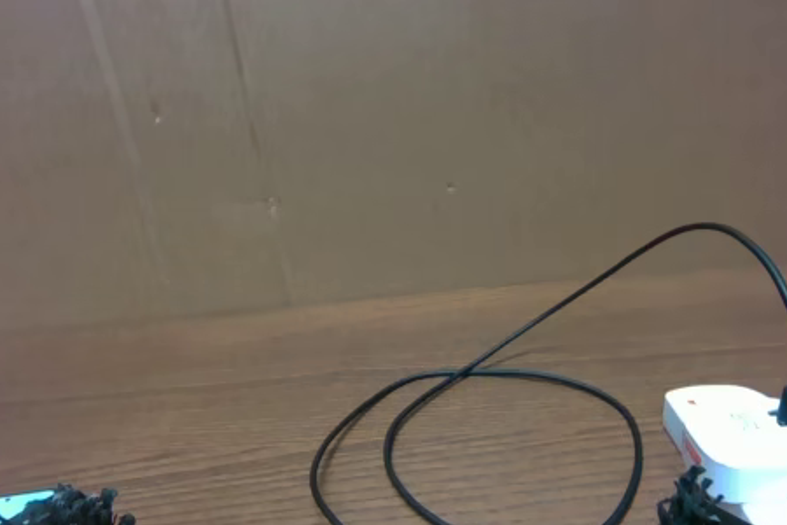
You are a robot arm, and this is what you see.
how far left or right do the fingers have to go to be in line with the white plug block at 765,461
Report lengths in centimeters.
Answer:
right by 18.4 centimeters
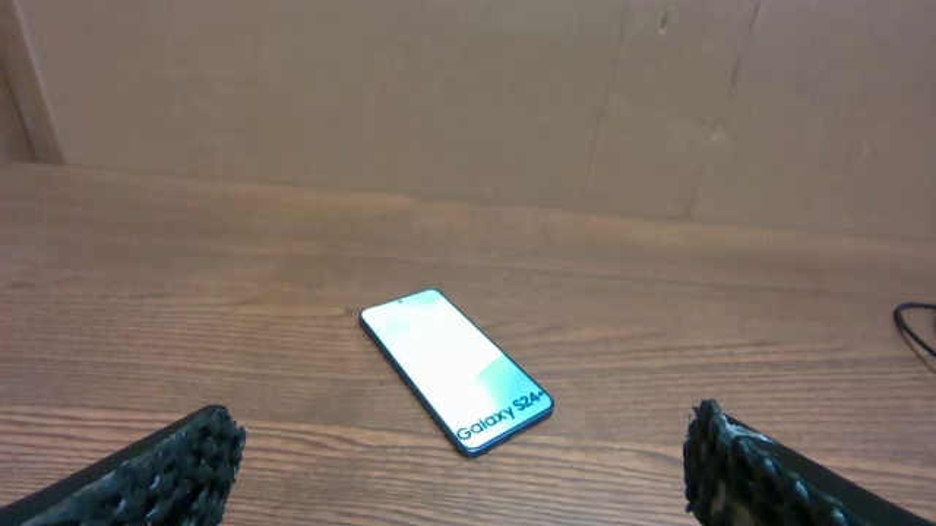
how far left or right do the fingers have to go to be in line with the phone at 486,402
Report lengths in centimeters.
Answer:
right by 1.1 centimeters
